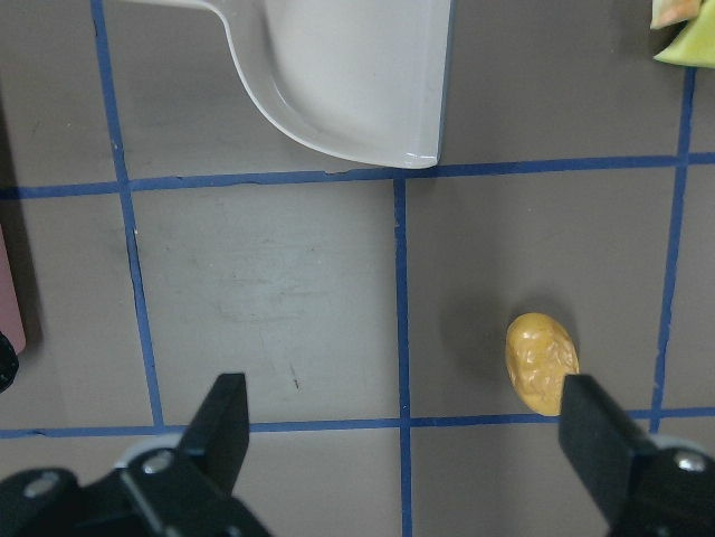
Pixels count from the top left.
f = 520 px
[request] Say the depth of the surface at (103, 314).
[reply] Somewhere near 46.0 centimeters.
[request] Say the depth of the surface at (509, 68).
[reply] Somewhere near 42.9 centimeters.
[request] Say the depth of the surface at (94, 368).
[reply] Somewhere near 46.9 centimeters.
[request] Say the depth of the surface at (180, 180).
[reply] Somewhere near 44.2 centimeters.
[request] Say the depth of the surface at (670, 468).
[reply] Somewhere near 9.9 centimeters.
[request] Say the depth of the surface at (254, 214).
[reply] Somewhere near 45.0 centimeters.
